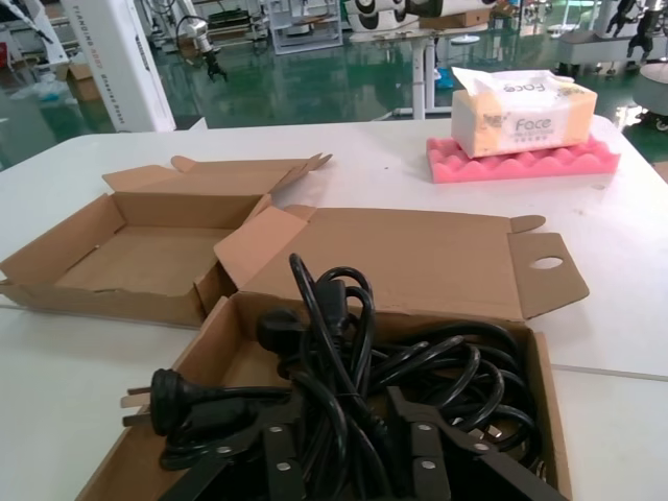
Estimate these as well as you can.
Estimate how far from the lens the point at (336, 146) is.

Around 71.3 centimetres.

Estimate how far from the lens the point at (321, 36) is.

Around 498.9 centimetres.

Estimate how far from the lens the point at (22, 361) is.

Around 37.9 centimetres.

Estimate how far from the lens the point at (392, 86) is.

Around 356.6 centimetres.

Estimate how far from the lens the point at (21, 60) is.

Around 533.4 centimetres.

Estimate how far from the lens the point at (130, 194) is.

Around 54.1 centimetres.

